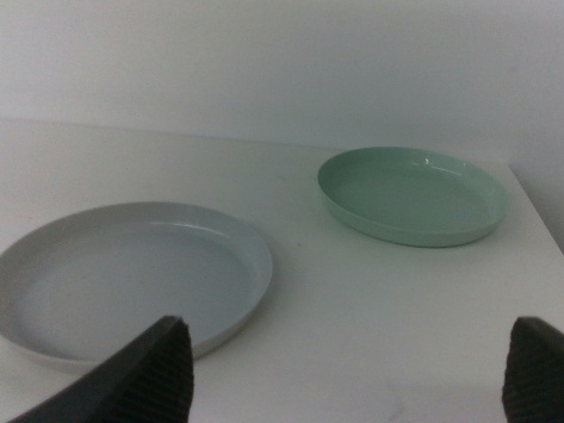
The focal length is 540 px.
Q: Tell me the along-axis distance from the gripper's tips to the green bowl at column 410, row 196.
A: 42.7 centimeters
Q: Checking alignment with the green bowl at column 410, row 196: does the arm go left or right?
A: right
